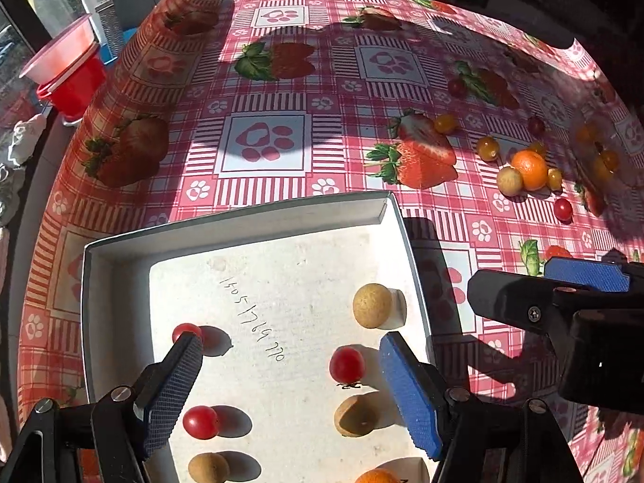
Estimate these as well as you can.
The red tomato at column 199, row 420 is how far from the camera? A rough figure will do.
About 15 centimetres from the camera.

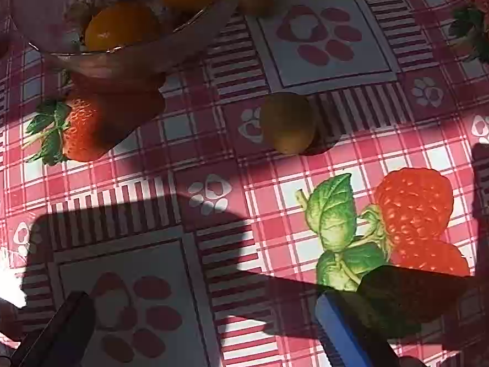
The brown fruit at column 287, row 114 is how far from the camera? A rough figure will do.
About 13 centimetres from the camera.

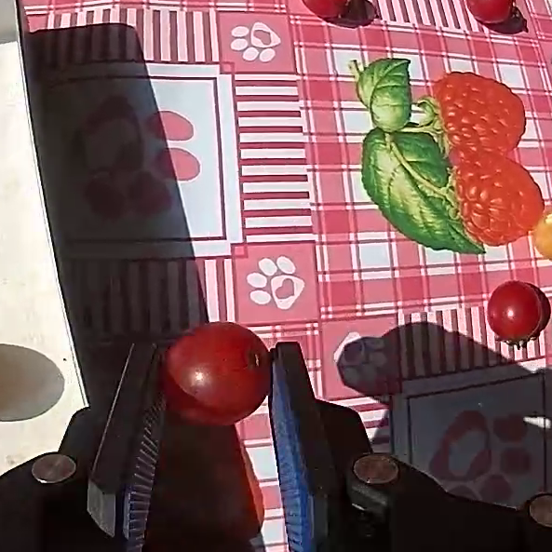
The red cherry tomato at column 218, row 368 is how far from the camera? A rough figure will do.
About 11 centimetres from the camera.

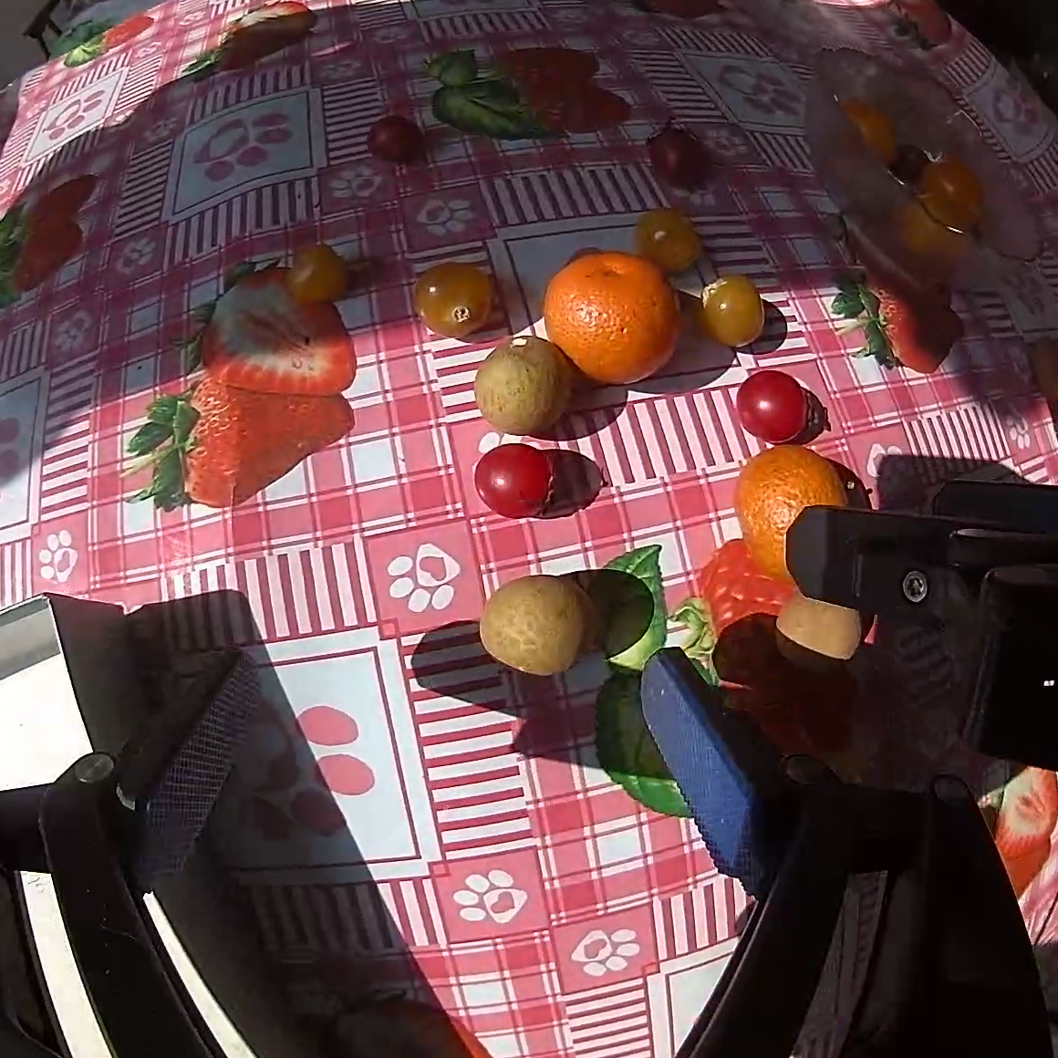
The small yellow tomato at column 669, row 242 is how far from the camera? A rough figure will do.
About 16 centimetres from the camera.

